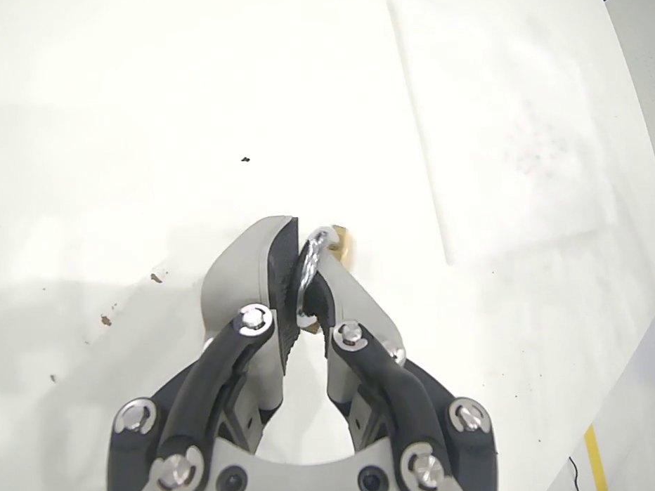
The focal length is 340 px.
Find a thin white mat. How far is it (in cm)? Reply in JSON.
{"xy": [493, 124], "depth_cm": 27.3}
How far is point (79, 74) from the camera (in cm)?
13.1
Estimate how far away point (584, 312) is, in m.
0.32
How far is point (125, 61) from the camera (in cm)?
14.1
